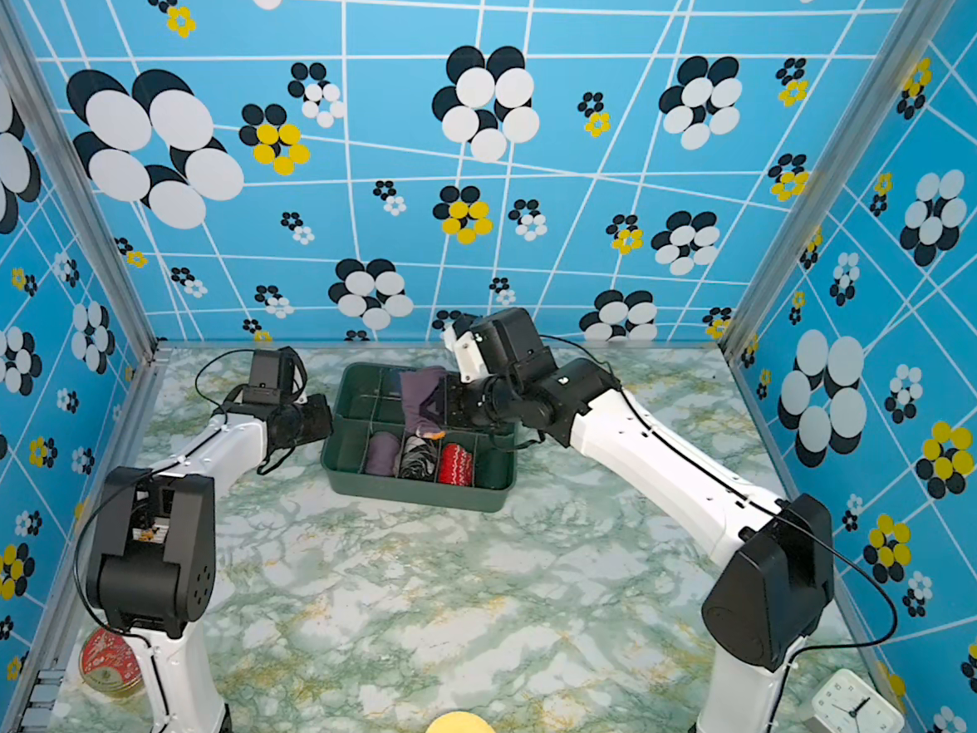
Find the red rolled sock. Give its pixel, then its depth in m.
(455, 464), 0.981 m
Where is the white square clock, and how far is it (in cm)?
(849, 718), 77.2 cm
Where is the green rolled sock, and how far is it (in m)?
(494, 467), 0.979 m
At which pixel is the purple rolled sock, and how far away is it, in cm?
(384, 449), 99.6 cm
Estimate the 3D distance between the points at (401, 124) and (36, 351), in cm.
64.6
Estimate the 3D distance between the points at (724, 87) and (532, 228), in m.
0.34
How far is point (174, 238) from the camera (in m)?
1.07
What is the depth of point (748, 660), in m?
0.52
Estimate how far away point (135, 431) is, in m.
1.12
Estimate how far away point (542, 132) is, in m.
0.94
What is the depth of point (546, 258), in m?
1.11
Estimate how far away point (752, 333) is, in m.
1.20
